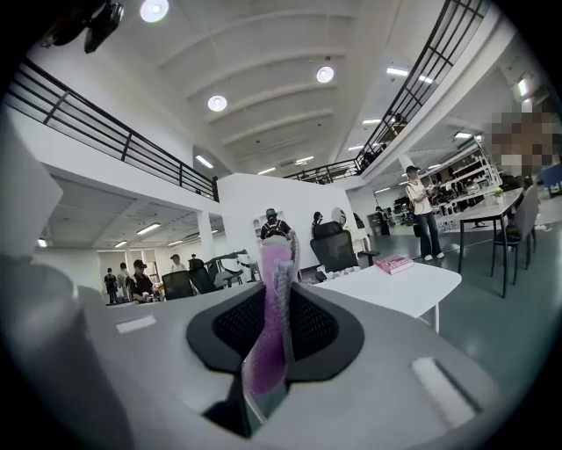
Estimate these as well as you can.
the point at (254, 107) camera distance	178.9 in
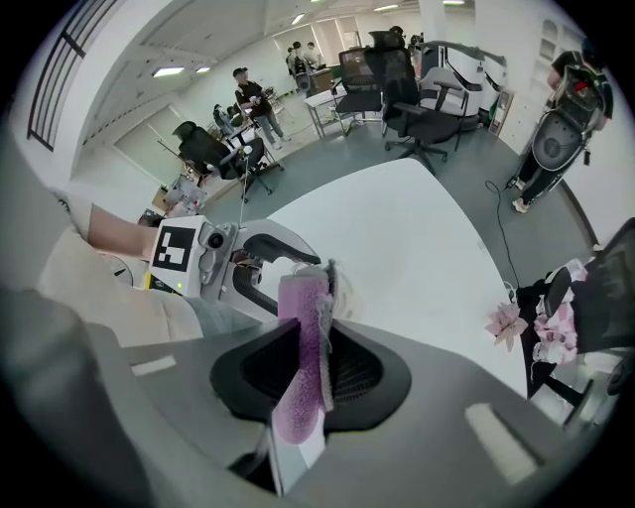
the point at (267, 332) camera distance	3.1 in
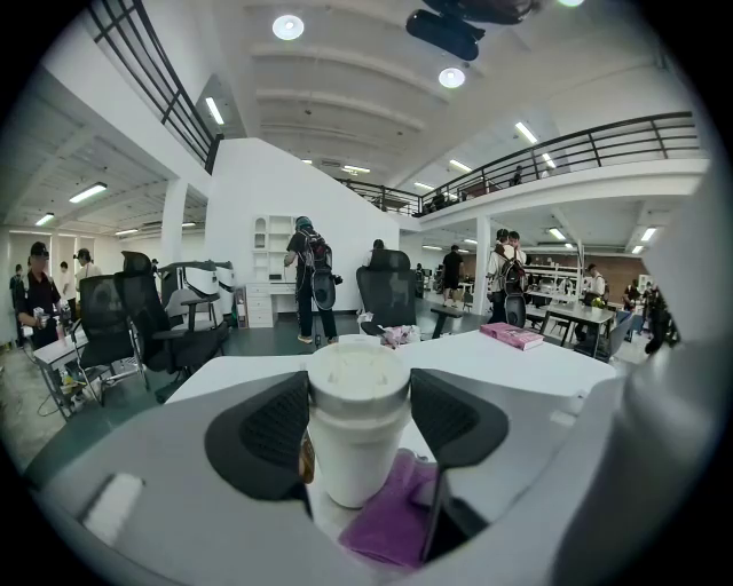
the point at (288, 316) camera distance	127.9 in
